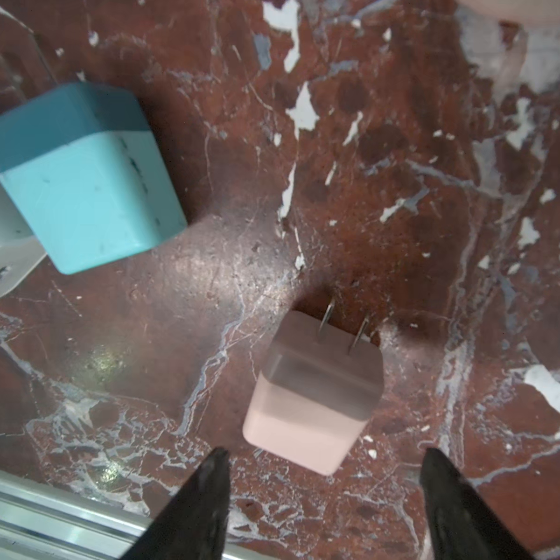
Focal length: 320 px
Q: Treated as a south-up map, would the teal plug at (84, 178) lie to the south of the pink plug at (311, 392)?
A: Yes
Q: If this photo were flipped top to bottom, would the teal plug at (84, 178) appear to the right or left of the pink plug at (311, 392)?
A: Left
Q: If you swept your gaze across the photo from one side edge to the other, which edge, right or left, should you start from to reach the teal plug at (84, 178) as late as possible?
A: Right
